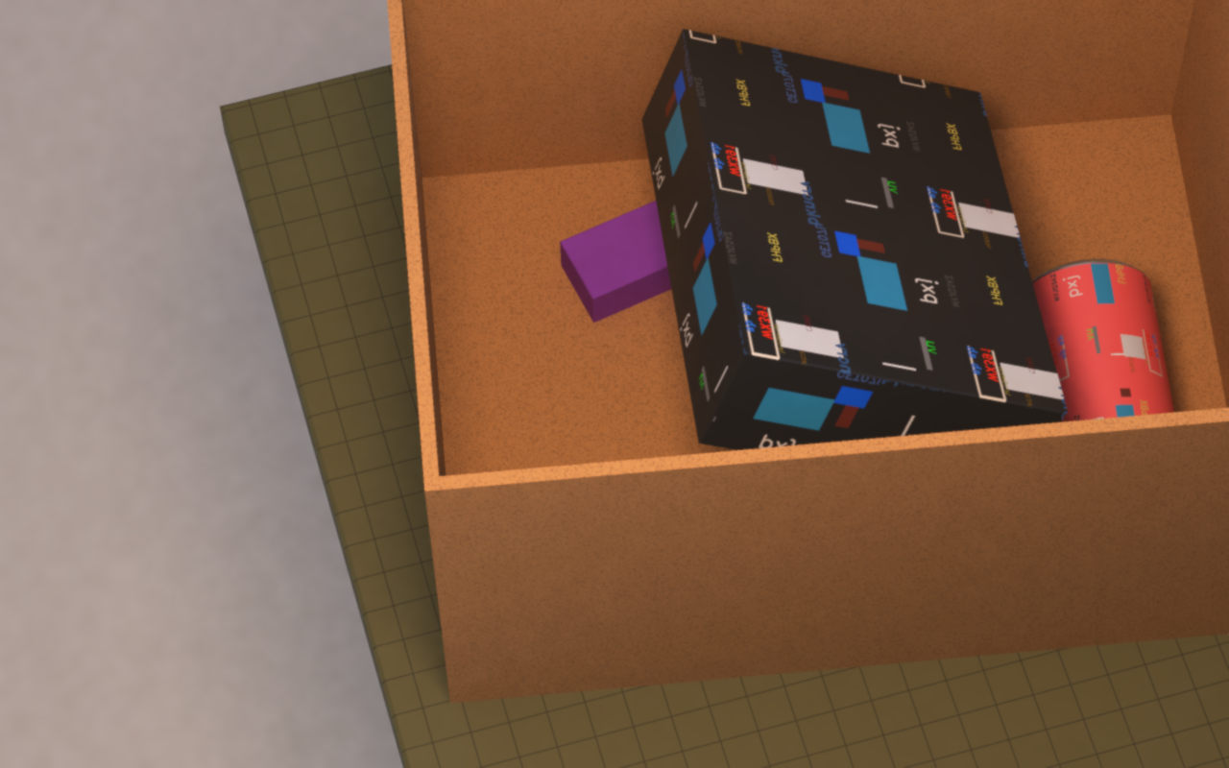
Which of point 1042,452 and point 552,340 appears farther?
point 552,340

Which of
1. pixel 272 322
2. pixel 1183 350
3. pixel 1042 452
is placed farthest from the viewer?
pixel 272 322

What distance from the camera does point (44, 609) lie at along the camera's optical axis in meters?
2.780

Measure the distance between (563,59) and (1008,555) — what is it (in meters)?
0.344

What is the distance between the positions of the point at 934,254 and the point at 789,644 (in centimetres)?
19.6

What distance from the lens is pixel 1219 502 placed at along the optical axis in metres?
1.760

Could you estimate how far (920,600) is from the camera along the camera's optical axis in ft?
5.974

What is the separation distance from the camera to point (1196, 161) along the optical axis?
77.33 inches

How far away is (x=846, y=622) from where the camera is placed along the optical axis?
183.5cm

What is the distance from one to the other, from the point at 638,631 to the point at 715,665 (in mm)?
58

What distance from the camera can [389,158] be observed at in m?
2.022

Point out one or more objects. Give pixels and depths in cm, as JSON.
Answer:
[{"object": "box", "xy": [839, 252], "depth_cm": 180.3}]

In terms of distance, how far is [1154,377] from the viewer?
1885 mm

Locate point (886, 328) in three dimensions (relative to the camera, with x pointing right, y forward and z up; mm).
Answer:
(123, 1774, 25)

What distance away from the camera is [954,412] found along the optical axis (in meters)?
1.767

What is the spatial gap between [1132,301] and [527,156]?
0.322 meters

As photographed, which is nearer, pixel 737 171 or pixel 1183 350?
pixel 737 171

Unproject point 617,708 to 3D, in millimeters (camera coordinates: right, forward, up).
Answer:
(2, 1871, -154)
